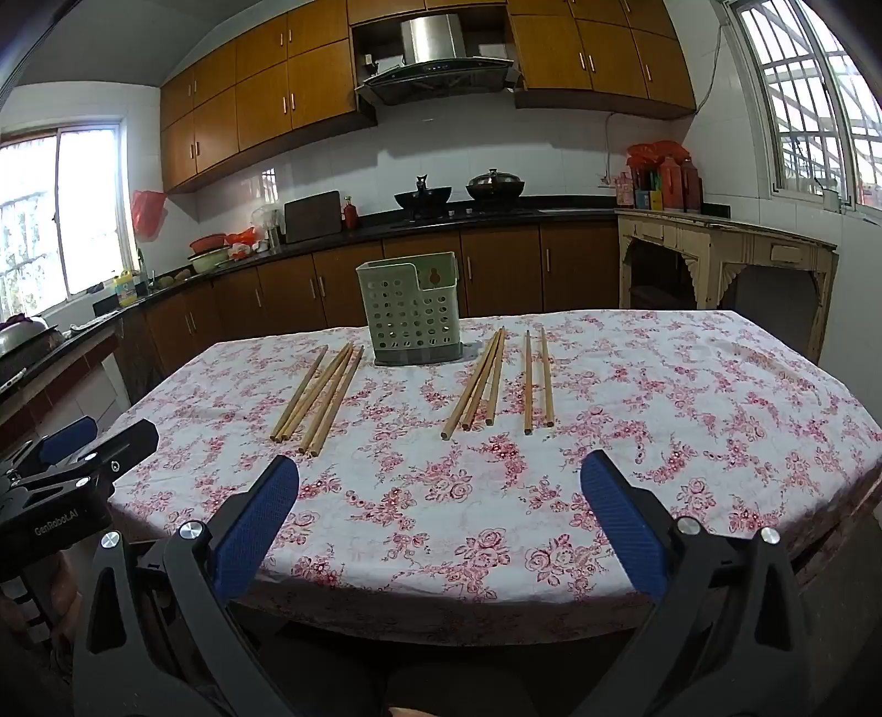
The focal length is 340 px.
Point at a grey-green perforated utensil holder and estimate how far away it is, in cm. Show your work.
Location: (408, 294)
Edge pixels: (366, 316), (457, 305)
Span in the image = √((457 - 366)² + (316 - 305)²) = 92 px
Actual span ≈ 12.6 cm
Depth = focal length × actual span / span in the image = 340 × 12.6 / 92 = 46.6 cm
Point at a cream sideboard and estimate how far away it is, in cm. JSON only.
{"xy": [715, 247], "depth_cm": 68.7}
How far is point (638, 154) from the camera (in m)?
1.586
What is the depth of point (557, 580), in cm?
17.3
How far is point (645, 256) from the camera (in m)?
1.408
